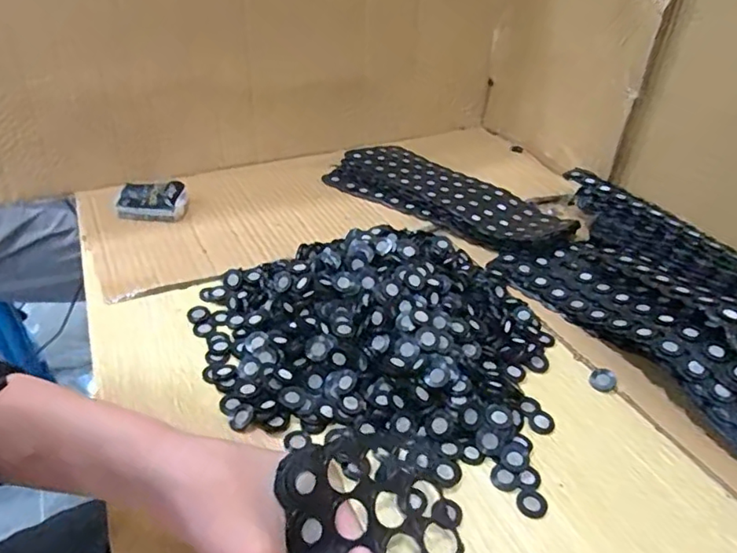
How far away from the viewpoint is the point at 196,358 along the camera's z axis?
0.441 metres

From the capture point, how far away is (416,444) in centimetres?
37.8

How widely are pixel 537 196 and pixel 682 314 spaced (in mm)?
273

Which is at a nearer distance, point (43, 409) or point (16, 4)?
point (43, 409)

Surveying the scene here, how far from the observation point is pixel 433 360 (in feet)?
1.334

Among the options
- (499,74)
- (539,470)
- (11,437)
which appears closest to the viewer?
(11,437)

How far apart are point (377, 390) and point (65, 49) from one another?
1.595ft

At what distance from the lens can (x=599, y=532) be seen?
13.37 inches

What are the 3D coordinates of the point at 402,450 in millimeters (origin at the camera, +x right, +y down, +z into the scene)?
(23, 117, 377)

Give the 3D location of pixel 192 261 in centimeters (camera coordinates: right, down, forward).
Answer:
(-16.9, -1.5, 53.8)

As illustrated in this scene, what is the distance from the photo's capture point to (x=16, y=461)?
0.958ft

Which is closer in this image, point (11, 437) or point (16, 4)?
point (11, 437)

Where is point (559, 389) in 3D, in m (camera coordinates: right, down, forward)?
(0.150, 0.088, 0.438)

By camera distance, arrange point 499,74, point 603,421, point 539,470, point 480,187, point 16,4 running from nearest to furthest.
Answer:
point 539,470 < point 603,421 < point 16,4 < point 480,187 < point 499,74

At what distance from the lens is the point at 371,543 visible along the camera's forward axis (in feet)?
0.935

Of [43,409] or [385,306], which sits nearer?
[43,409]

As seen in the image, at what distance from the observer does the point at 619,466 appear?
0.382m

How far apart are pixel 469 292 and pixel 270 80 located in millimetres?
374

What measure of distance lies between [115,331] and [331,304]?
178mm

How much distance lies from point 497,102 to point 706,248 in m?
0.425

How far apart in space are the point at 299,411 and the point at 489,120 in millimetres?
633

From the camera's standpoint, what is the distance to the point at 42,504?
508 millimetres

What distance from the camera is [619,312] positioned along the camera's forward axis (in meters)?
0.480
